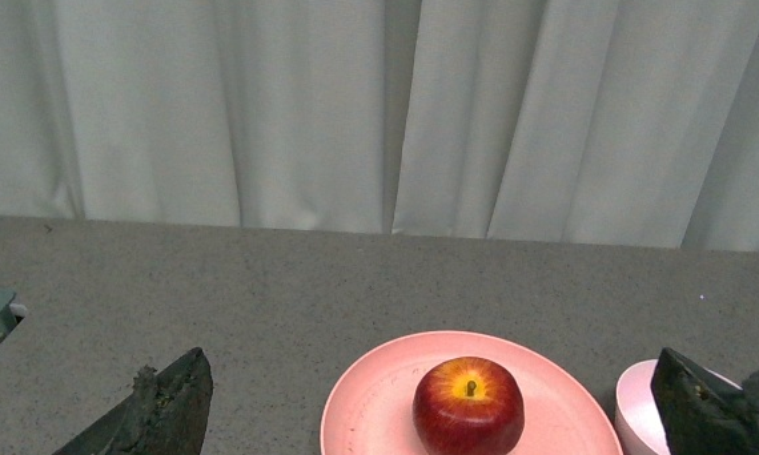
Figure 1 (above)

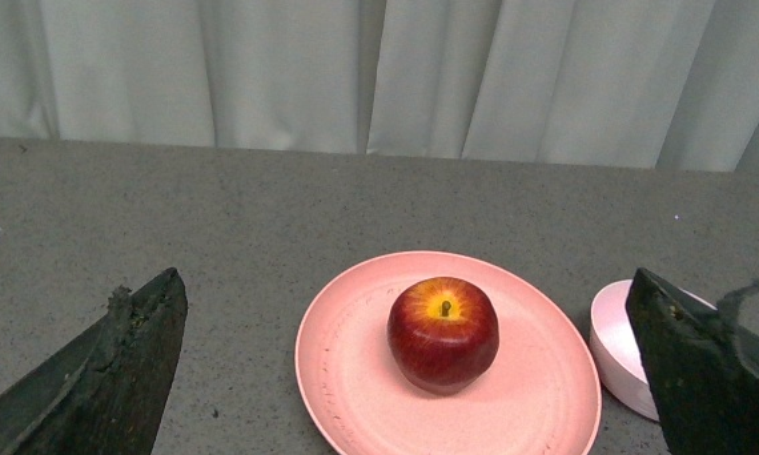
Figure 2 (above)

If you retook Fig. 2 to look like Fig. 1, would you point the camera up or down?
up
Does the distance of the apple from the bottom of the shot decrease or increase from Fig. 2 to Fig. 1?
decrease
